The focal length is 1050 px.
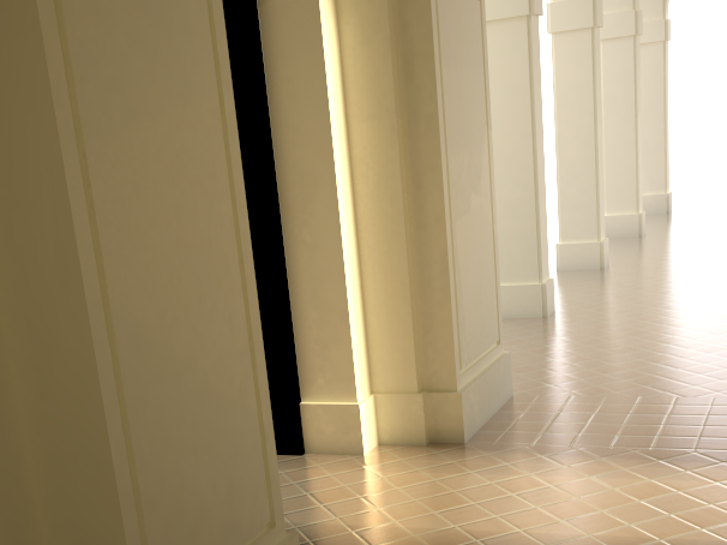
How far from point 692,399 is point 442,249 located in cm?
268

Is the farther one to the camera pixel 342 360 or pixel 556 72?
pixel 556 72

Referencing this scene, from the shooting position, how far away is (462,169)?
870 cm

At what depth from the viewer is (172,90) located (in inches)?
190

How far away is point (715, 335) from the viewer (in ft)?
37.8

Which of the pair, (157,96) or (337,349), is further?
(337,349)

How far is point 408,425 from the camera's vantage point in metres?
8.53

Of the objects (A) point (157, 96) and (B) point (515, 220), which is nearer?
(A) point (157, 96)

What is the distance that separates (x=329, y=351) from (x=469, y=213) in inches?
64.6

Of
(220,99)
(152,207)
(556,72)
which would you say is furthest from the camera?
(556,72)

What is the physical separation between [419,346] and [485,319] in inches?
36.2

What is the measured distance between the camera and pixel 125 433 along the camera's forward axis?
4.39m

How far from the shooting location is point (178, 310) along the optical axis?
4.77 metres

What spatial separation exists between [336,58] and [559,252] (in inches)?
378

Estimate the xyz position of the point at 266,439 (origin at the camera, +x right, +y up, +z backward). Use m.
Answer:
(-0.51, -0.88, -5.49)

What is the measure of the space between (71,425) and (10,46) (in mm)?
1500

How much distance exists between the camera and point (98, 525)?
4.34 meters

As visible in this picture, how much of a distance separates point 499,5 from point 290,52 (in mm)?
5600

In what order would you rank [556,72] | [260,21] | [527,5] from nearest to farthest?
[260,21] < [527,5] < [556,72]

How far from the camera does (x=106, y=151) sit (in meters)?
4.35

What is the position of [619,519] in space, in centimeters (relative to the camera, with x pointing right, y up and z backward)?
(162, -155, -658)

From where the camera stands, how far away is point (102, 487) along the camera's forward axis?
14.1ft

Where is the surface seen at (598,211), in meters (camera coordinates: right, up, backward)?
(3.62, 0.89, -16.91)
